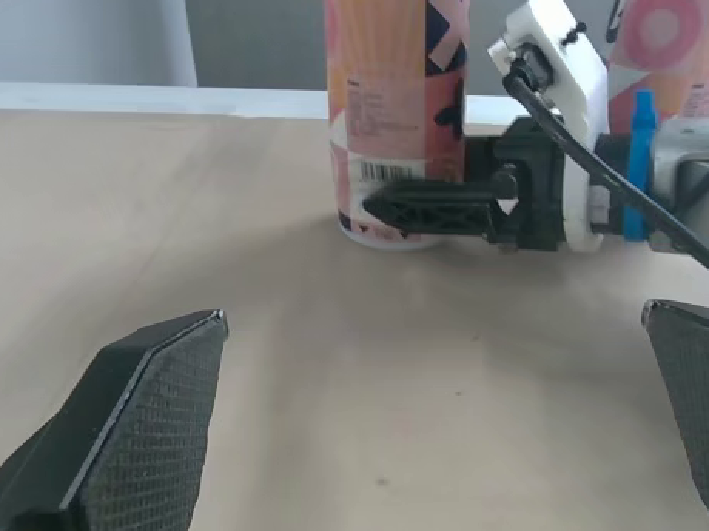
Q1. Which one's further back, the surface at (591,394) or the tubes at pixel (398,90)?
A1. tubes at pixel (398,90)

Q2. Tell me: the surface at (554,414) or the surface at (623,305), which is nearer the camera?
A2. surface at (554,414)

Q3. what is distance between the surface at (554,414) and the tubes at pixel (398,90)
(in m) Digits only.
A3. 0.156

Q4. the camera and the surface at (617,40) more than 0.79 m apart? (yes/no)
A4. No.

